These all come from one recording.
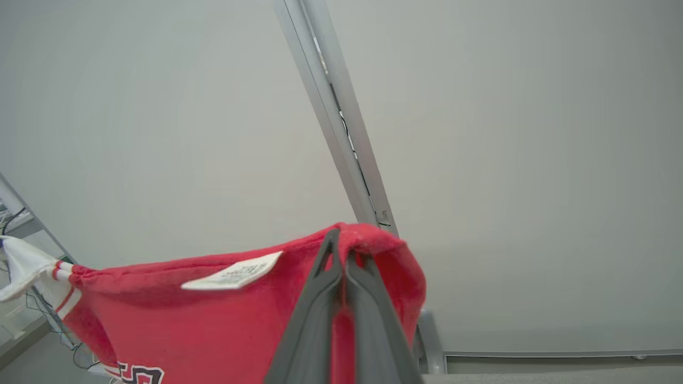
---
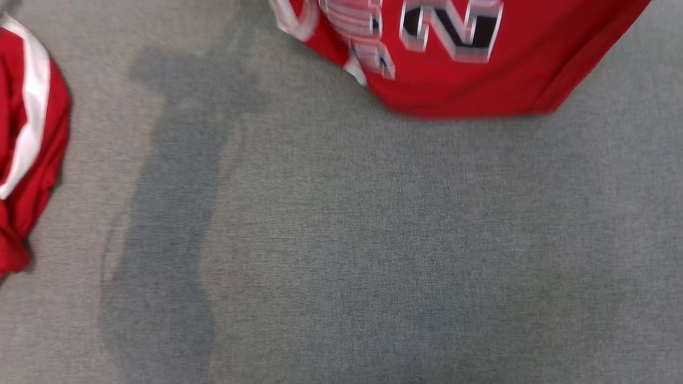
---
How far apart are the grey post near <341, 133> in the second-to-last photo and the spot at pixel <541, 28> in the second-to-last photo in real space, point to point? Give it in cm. about 30.2 cm
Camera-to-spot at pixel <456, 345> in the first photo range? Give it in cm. about 63.4 cm
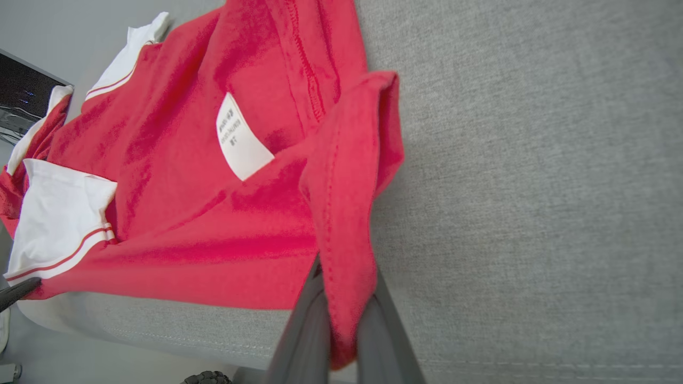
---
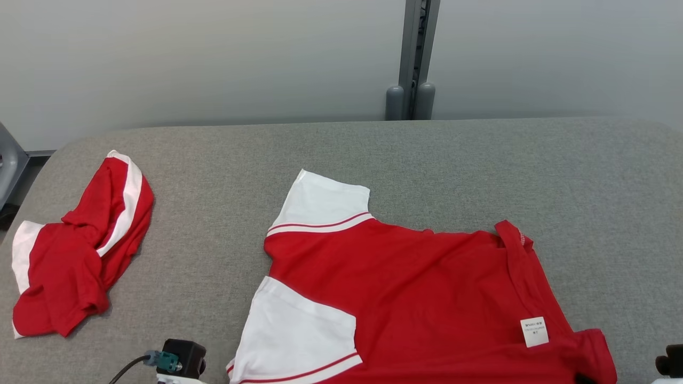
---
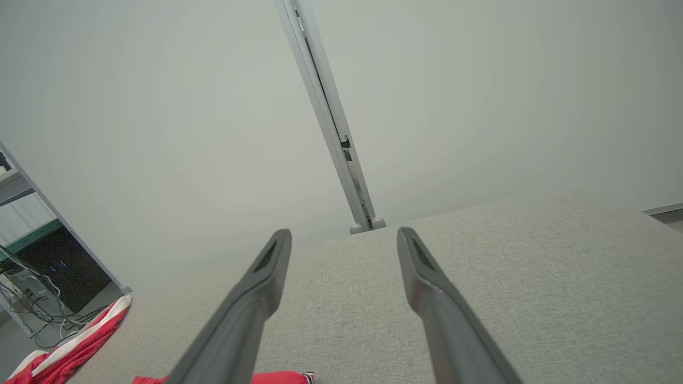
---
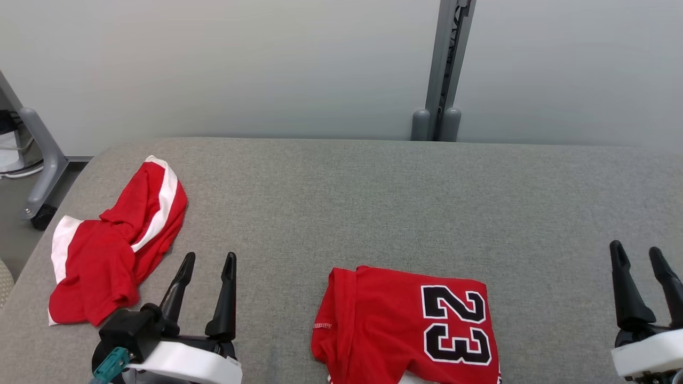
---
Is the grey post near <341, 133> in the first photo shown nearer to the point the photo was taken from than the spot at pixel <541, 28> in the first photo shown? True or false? false
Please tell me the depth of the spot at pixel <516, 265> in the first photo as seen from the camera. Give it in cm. about 48.5 cm
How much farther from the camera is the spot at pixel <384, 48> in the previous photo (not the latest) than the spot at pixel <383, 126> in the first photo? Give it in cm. 15.7 cm
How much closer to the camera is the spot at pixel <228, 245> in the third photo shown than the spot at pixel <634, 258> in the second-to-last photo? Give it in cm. 10.7 cm
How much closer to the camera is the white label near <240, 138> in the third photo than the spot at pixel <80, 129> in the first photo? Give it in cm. 41.3 cm
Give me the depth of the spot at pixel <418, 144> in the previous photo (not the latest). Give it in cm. about 68.9 cm
